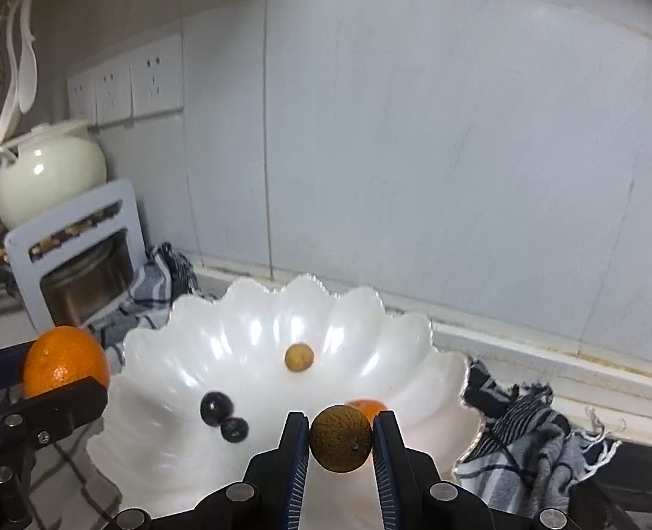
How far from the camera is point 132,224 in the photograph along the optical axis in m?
0.421

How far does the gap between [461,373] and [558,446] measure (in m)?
0.101

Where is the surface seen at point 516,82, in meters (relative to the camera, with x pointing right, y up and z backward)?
(0.145, 0.150, -0.237)

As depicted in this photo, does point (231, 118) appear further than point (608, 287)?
Yes

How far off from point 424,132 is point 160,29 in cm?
32.1

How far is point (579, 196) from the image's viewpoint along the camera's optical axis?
249 millimetres

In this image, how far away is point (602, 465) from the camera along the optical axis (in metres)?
0.214

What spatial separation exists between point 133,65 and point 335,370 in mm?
431

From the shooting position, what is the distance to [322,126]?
32.2 centimetres

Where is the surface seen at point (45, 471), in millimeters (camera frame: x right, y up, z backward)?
(-254, -167, -216)

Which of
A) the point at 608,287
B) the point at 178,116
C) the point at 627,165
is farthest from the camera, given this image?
the point at 178,116

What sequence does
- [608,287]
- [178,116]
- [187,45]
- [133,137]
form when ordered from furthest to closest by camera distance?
[133,137] → [178,116] → [187,45] → [608,287]

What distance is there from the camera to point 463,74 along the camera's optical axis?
0.253 m

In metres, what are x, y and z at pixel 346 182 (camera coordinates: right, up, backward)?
(0.019, 0.077, -0.335)

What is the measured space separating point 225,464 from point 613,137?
0.403m

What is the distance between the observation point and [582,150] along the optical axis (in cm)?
23.4

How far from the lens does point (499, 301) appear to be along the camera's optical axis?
320 mm

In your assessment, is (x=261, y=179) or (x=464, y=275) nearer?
(x=464, y=275)

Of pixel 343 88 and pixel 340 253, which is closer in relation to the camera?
pixel 343 88

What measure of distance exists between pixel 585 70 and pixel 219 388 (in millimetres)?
414

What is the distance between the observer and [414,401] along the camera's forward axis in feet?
0.923

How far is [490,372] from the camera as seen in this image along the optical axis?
1.077 ft

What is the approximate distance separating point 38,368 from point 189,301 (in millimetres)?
214
